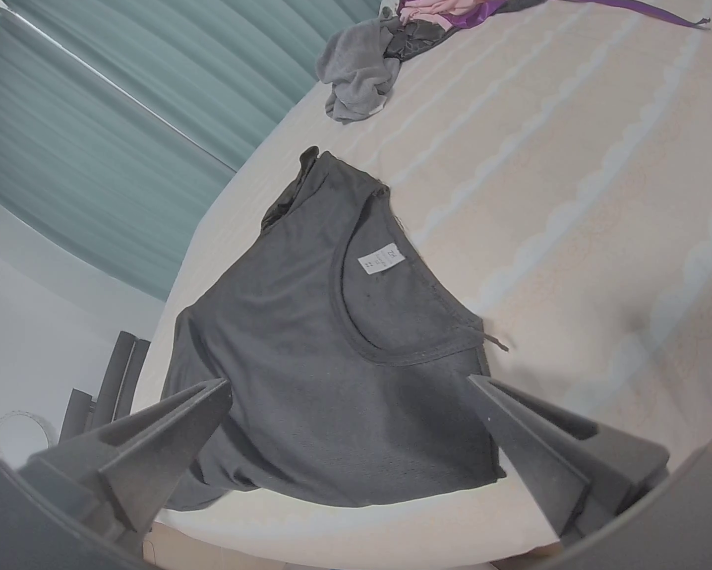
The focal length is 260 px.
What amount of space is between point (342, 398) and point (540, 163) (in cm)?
21.3

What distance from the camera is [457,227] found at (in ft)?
0.573

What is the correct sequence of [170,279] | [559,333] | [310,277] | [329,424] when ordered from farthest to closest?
[170,279], [310,277], [329,424], [559,333]

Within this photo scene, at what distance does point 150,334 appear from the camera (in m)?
1.996

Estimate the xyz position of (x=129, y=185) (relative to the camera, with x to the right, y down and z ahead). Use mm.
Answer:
(-1632, -673, 1352)

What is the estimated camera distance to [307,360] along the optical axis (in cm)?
21.1

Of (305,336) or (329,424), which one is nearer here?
(329,424)

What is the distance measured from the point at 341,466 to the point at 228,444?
15.9 centimetres

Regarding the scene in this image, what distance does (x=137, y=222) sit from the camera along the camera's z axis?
5.159ft

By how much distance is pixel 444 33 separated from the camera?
323 mm

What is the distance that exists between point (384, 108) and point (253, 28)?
54.18 inches

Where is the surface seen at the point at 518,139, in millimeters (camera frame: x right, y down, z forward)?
(130, -110, 162)

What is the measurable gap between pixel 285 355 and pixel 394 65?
523 millimetres

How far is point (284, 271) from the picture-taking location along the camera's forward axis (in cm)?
30.7

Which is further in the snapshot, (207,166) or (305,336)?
(207,166)

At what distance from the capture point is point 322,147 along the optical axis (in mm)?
434

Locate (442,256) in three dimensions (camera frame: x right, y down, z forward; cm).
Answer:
(6.0, -1.9, 17.4)

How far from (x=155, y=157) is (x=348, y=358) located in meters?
1.935

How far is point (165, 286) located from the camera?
2.107 meters

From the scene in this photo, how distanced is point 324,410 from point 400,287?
105 mm

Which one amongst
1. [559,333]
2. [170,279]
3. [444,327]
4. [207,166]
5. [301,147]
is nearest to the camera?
[559,333]

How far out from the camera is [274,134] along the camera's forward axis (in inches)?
38.63

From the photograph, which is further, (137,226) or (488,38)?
(137,226)
